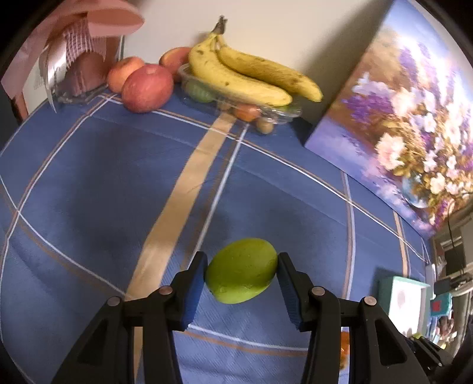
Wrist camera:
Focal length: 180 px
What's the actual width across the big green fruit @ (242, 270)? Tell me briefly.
The estimated width of the big green fruit @ (242, 270) is 1.9in.
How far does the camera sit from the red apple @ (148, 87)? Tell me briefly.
The distance between the lens and the red apple @ (148, 87) is 6.8in.
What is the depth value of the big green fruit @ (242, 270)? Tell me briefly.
Measured from the camera, the big green fruit @ (242, 270) is 4.0in away.
